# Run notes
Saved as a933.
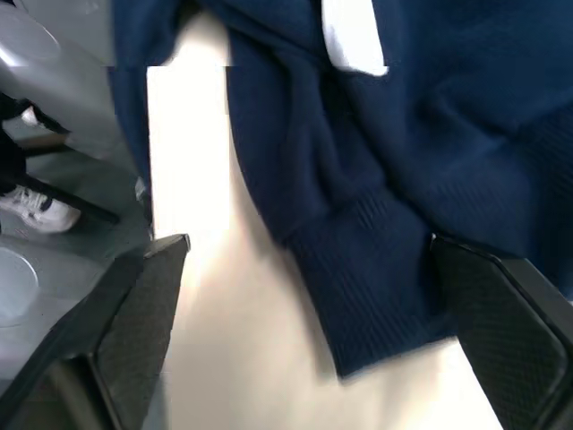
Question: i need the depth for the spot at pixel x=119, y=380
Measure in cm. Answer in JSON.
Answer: {"answer_cm": 6.2}

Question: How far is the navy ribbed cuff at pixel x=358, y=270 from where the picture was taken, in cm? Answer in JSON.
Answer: {"answer_cm": 9.4}

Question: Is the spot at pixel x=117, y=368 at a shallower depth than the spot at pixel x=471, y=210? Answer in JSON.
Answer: {"answer": true}

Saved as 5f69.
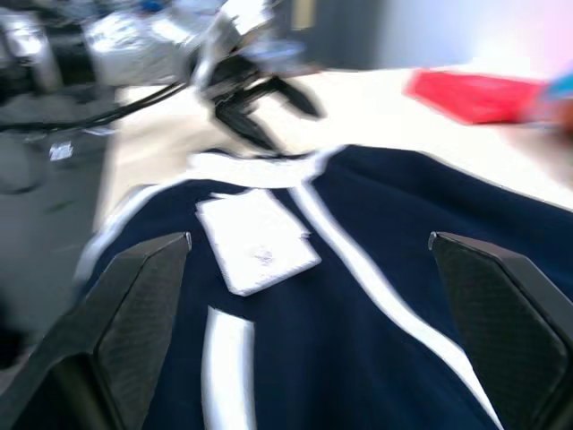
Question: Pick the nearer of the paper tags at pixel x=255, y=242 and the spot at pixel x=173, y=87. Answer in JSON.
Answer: {"answer": "paper tags at pixel x=255, y=242"}

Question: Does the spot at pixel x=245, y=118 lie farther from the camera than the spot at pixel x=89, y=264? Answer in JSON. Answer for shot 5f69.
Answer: {"answer": true}

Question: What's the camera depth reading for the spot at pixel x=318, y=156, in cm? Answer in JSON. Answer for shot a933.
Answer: {"answer_cm": 10.4}

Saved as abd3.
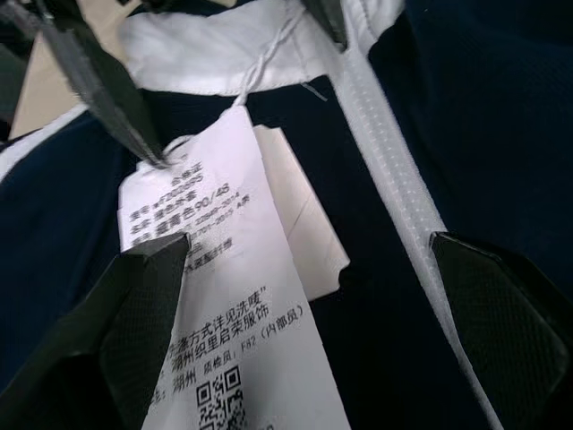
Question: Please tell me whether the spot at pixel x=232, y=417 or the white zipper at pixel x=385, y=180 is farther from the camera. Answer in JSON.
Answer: {"answer": "white zipper at pixel x=385, y=180"}

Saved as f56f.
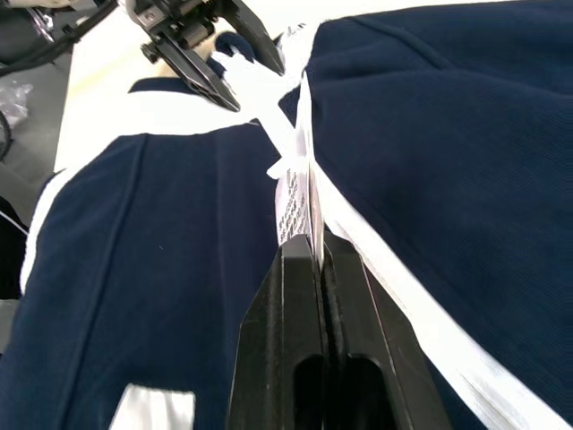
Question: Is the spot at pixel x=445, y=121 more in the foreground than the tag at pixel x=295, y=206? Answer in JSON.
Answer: {"answer": false}

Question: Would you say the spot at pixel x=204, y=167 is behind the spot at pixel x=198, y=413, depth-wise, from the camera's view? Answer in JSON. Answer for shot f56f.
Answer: {"answer": true}

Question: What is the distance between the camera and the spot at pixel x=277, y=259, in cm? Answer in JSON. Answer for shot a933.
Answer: {"answer_cm": 11.6}

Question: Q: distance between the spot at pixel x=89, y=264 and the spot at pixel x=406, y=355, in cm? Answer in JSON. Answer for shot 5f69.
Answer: {"answer_cm": 19.5}

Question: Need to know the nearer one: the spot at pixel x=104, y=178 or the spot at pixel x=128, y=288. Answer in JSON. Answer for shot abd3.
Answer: {"answer": "spot at pixel x=128, y=288"}

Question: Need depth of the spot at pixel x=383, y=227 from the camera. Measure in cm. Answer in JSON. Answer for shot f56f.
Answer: {"answer_cm": 14.6}

